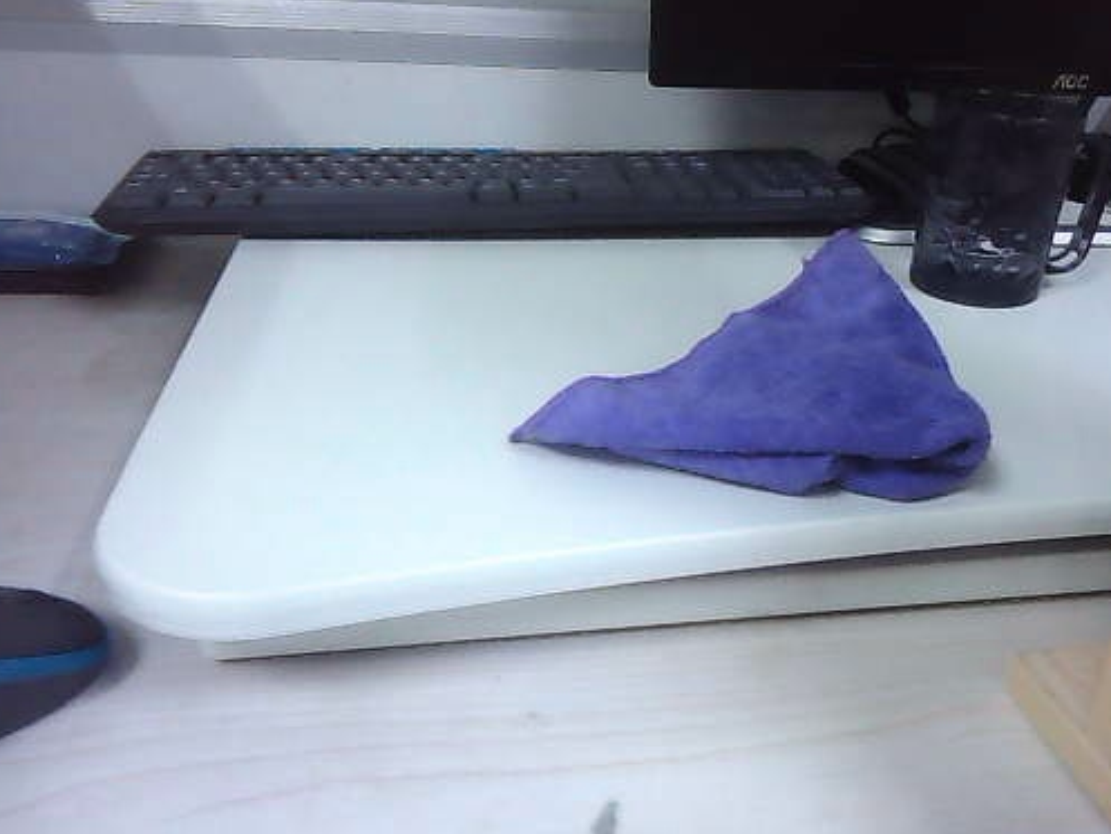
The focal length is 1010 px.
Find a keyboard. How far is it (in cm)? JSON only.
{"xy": [273, 188], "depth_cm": 58.0}
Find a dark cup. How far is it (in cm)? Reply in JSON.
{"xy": [1004, 148], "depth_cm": 51.0}
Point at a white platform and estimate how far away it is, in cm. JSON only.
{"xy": [325, 479], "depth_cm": 35.4}
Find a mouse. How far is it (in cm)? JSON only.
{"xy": [36, 647], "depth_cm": 31.1}
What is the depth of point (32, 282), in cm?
60.5
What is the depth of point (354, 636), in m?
0.340
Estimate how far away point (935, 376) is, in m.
0.371
